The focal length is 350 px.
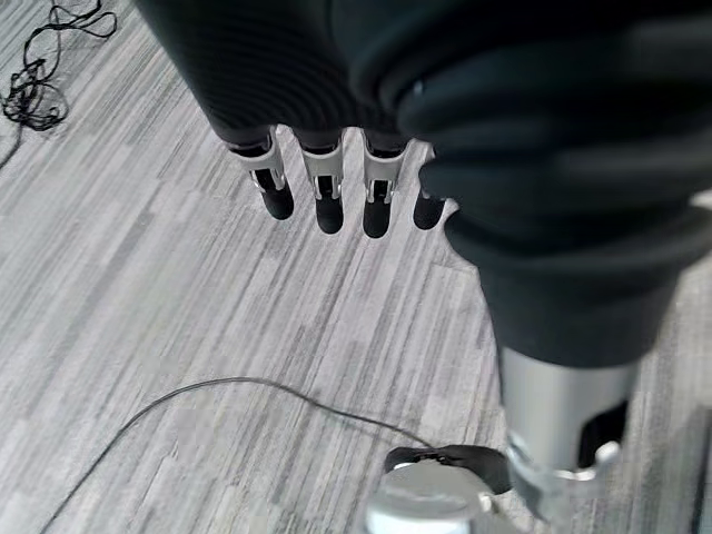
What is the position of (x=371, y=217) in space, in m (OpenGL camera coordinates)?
(0.004, 0.035, -0.173)

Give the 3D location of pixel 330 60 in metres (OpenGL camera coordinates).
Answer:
(-0.006, 0.043, -0.065)

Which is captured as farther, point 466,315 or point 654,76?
point 466,315

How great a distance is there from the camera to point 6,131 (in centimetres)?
72.6

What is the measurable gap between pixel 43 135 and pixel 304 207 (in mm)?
592

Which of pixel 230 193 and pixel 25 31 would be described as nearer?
pixel 230 193

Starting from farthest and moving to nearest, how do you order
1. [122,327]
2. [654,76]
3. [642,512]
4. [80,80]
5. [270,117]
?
[80,80] > [122,327] > [642,512] > [270,117] > [654,76]

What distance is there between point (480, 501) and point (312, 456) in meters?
0.35

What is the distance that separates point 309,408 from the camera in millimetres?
516

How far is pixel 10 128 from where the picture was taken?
0.73m

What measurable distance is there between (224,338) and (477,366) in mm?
399

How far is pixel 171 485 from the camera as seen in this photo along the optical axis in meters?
0.49

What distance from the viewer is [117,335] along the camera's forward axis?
567mm

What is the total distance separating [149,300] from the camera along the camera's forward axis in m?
0.58

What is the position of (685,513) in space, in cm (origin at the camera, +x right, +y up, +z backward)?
(41.8, -29.2, -43.8)

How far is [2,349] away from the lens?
1.857 feet

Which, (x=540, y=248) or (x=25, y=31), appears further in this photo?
(x=25, y=31)

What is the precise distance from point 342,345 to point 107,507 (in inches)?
15.70

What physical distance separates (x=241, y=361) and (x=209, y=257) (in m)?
0.20

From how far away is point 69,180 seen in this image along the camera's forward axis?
67.7cm

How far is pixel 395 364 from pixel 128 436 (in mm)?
411

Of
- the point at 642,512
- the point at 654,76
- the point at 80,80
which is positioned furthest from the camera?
the point at 80,80

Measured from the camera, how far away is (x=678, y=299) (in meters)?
0.55
